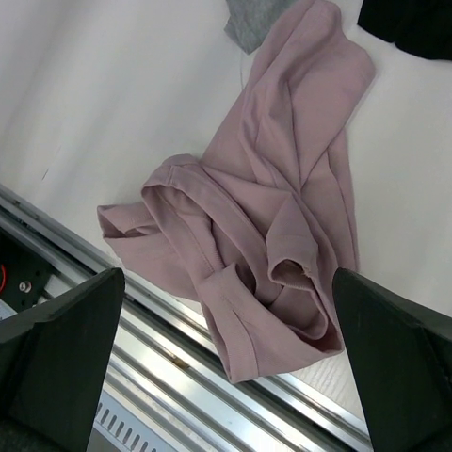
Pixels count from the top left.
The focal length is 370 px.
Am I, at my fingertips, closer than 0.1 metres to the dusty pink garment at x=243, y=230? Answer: No
